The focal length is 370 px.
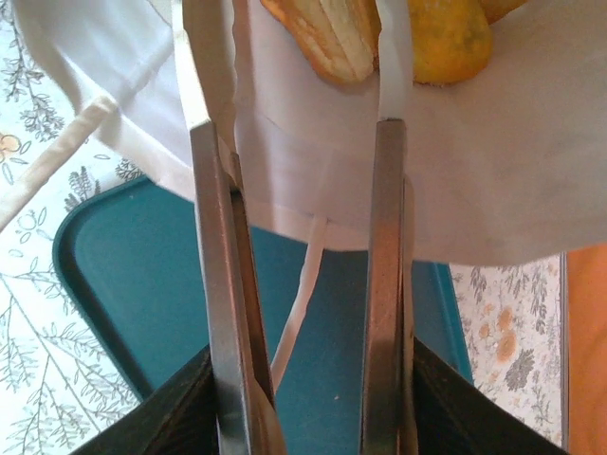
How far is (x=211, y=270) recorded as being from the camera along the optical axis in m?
0.086

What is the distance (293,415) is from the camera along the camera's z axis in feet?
0.971

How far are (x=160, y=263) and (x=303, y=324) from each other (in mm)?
119

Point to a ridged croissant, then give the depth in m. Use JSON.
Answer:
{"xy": [318, 33], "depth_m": 0.179}

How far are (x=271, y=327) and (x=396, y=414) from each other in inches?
8.14

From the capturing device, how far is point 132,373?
0.229 m

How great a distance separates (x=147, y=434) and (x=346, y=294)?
25.6cm

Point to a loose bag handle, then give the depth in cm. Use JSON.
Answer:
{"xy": [303, 290], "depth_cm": 28.1}

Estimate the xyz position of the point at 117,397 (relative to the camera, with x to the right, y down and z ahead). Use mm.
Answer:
(-119, 106, 232)

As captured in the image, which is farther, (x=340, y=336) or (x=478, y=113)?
(x=340, y=336)

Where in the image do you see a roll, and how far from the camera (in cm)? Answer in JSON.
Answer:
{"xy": [446, 33], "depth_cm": 18.9}

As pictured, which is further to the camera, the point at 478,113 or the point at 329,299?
the point at 329,299

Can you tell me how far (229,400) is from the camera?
0.248 feet

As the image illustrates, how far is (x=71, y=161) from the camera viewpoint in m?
0.199

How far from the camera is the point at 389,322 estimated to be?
7.9cm

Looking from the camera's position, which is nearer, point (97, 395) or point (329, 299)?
point (97, 395)

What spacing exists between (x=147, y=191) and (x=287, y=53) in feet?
0.365

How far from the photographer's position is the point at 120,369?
21.8cm

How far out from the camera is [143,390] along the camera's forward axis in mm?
235

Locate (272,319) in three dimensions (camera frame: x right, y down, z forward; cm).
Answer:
(-2.4, 6.6, 27.3)
